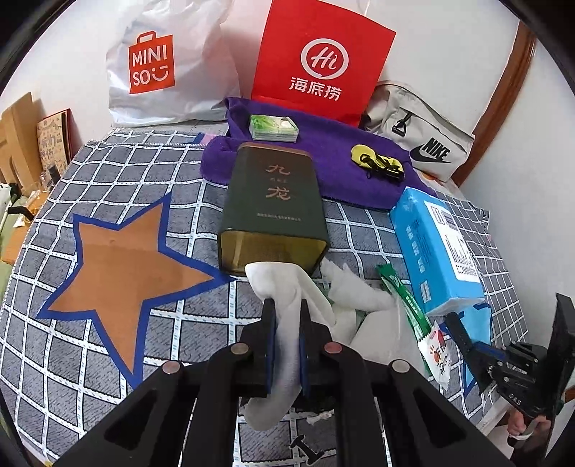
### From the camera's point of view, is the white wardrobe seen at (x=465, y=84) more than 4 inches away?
There isn't a white wardrobe in this view.

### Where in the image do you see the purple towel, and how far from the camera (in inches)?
(x=323, y=155), 13.1 inches

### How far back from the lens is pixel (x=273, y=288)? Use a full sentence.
The depth of pixel (x=273, y=288) is 4.6 inches.

